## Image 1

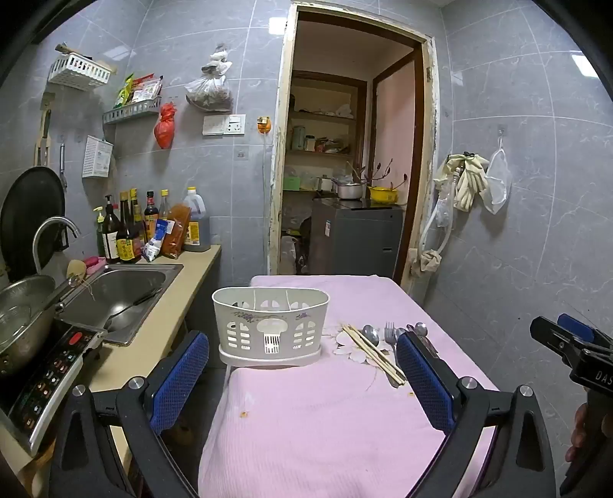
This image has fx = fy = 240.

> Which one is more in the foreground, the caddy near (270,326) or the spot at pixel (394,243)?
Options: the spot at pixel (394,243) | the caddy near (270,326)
the caddy near (270,326)
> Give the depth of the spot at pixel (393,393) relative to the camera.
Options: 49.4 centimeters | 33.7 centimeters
33.7 centimeters
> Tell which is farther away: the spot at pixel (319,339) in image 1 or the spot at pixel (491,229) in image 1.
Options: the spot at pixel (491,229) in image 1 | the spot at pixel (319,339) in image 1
the spot at pixel (491,229) in image 1
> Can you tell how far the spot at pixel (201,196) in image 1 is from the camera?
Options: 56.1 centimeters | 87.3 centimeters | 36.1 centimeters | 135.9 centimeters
87.3 centimeters
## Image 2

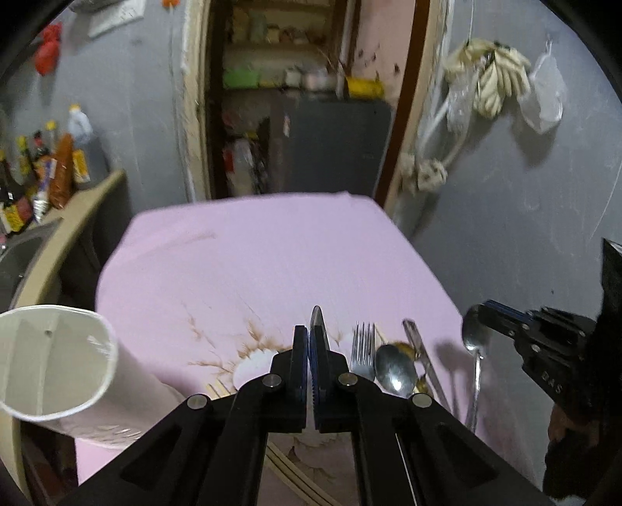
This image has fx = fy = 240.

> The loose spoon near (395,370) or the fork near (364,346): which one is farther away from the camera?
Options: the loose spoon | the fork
the fork
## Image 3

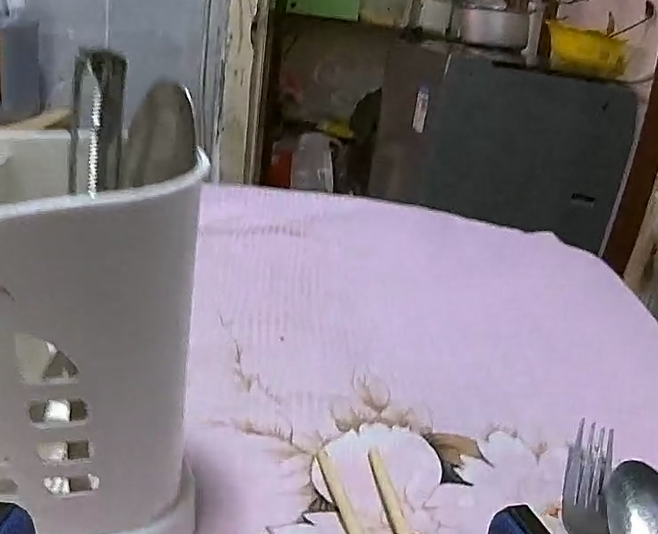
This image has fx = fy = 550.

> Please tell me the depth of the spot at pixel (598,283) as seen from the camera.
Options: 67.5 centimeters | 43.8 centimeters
43.8 centimeters
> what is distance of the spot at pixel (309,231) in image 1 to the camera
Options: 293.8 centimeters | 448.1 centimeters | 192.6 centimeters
192.6 centimeters
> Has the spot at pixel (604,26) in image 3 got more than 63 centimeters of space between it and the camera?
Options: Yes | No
Yes
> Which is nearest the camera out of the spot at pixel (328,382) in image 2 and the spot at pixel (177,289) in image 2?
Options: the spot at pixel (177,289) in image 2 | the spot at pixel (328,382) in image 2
the spot at pixel (328,382) in image 2
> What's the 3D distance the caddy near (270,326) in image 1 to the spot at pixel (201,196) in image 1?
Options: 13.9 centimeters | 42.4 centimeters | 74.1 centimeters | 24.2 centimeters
74.1 centimeters
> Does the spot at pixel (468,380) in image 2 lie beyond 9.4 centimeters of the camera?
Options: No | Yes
Yes
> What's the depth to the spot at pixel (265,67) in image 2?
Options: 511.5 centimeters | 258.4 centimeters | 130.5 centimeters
130.5 centimeters
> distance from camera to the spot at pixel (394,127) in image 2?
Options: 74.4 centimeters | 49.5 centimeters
74.4 centimeters
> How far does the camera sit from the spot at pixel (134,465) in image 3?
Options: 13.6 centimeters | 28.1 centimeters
13.6 centimeters
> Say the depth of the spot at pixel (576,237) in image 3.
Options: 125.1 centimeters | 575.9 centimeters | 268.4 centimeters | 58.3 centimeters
125.1 centimeters
